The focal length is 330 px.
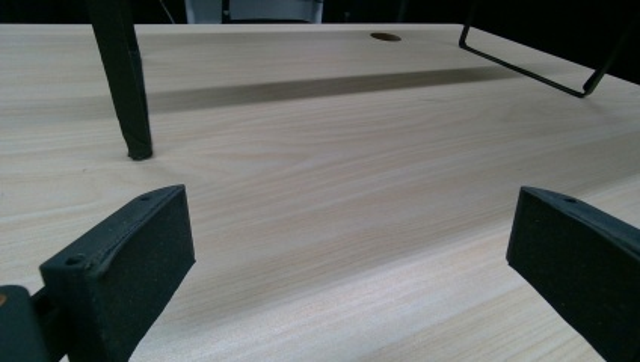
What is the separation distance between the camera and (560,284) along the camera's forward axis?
0.071 metres

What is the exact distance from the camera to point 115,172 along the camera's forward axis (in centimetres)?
18.3

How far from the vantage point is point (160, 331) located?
117 mm

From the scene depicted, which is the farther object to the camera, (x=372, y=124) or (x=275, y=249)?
(x=372, y=124)

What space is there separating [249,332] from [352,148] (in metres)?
0.143

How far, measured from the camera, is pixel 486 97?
13.12 inches

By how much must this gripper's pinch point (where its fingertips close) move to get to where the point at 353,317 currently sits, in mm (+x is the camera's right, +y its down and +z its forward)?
(4, 46, 16)

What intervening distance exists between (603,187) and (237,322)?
25.1cm

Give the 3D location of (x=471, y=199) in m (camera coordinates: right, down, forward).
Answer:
(0.092, 0.011, 0.198)

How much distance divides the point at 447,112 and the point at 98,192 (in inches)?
10.66

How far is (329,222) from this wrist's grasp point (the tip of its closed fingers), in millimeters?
58

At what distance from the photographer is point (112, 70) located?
6.29 inches

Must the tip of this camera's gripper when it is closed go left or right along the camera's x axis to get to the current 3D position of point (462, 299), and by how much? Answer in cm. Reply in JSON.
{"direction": "right", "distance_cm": 5.2}

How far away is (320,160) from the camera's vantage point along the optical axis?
214 mm

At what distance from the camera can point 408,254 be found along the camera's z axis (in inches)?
6.22

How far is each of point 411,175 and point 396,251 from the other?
0.068 meters

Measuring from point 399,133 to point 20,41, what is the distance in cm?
38.1

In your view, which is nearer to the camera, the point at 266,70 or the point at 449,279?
the point at 449,279

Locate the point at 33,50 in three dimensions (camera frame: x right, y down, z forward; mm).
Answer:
(-275, -126, 313)

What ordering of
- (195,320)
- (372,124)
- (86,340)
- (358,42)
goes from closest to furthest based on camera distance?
(86,340), (195,320), (372,124), (358,42)

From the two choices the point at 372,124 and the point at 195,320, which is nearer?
the point at 195,320

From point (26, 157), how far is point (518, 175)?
307 millimetres

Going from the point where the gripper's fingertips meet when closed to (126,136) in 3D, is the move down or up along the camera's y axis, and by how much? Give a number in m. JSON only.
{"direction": "up", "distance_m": 0.033}

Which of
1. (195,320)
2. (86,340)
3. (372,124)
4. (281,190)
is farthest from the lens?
(372,124)

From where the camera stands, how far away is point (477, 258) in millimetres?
160

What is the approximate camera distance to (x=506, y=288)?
0.483 ft

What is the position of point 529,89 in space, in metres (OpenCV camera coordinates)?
(0.235, -0.103, 0.366)
